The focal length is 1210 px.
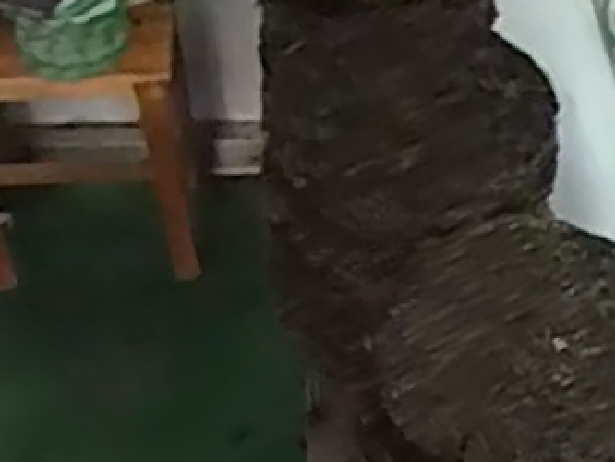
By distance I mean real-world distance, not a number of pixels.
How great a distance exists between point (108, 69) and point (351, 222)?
2.681ft

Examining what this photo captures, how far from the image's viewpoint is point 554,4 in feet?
4.491

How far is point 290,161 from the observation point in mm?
823

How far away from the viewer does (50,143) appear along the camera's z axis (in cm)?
199.6

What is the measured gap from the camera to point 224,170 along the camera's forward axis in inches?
80.95

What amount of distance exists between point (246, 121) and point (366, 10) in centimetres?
99.7

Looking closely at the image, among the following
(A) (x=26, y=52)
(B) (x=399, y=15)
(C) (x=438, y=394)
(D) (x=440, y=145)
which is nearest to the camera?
(C) (x=438, y=394)

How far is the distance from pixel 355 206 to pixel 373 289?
5.8 centimetres

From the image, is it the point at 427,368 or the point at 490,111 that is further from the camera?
the point at 490,111

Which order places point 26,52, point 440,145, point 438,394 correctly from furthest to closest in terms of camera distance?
point 26,52
point 440,145
point 438,394

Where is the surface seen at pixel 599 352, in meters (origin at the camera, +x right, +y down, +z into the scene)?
(0.179, 0.074, 0.728)

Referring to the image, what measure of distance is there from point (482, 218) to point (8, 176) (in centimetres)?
104.4

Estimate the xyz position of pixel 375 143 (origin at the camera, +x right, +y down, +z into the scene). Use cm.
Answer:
(4.6, -5.9, 81.2)

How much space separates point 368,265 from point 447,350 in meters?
0.122

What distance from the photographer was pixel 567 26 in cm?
138.3

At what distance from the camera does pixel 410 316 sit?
0.735m

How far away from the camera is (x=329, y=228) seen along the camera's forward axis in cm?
83.7

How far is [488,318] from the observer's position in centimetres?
73.9

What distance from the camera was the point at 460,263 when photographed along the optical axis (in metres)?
0.770

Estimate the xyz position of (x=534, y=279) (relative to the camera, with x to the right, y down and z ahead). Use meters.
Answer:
(0.145, 0.031, 0.759)

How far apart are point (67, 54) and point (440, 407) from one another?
0.978 m

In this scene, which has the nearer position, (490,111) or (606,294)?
(606,294)

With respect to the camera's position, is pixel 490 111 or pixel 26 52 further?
pixel 26 52
